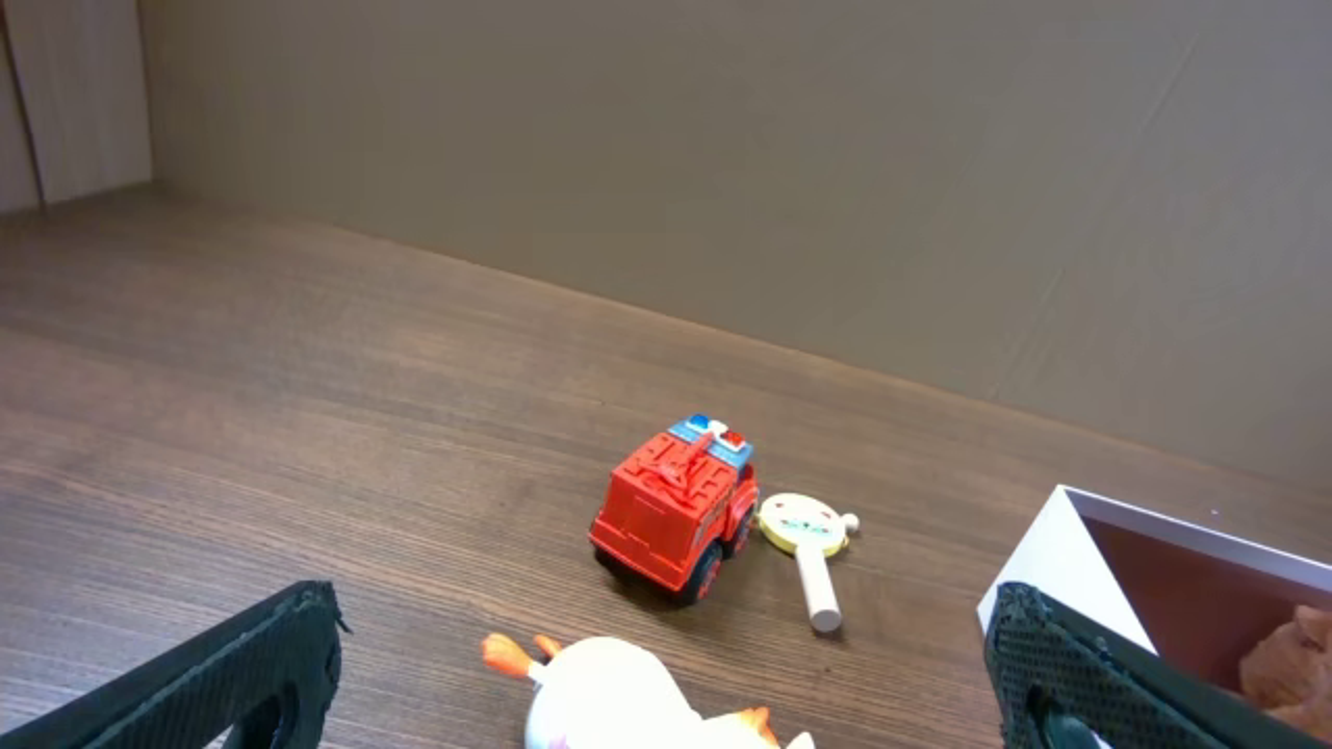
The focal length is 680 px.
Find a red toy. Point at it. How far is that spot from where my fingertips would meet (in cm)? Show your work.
Where the fingertips would meet: at (661, 615), depth ≈ 9.5 cm
Red toy: at (681, 496), depth ≈ 29.8 cm
Ahead = object depth − fingertip depth = 29.8 − 9.5 = 20.3 cm
Right of the fingertips ≈ 0.7 cm
Down from the fingertips ≈ 1.9 cm
Distance = √(ahead² + right² + down²) = √(20.3² + 0.7² + 1.9²) = 20.4 cm
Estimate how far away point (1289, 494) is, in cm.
61.0
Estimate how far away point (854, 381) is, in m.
0.600
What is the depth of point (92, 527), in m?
0.290
